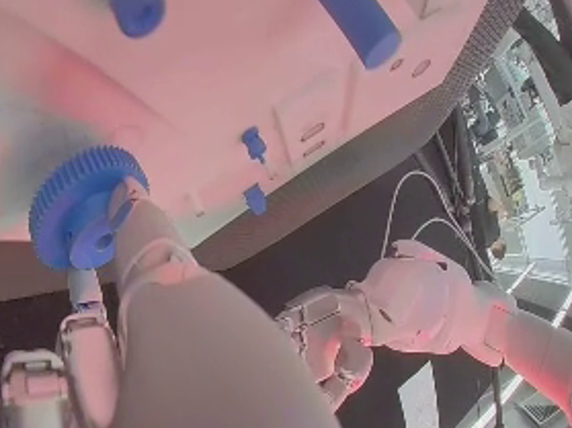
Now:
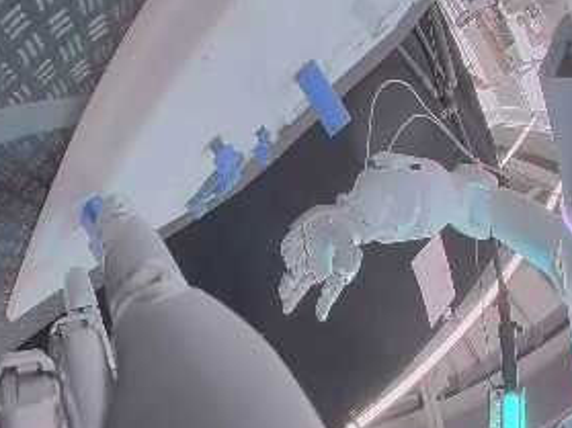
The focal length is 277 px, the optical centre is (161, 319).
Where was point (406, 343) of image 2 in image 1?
out of view
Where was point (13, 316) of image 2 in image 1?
out of view
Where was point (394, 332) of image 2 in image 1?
out of view
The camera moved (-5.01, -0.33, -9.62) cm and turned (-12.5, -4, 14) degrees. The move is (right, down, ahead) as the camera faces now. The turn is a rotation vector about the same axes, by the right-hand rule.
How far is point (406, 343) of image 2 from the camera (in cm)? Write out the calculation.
In image 1: out of view, so can't triangulate
Depth by eye ~ 102.6 cm
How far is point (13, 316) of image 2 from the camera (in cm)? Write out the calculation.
In image 1: out of view, so can't triangulate
Depth by eye ~ 17.0 cm
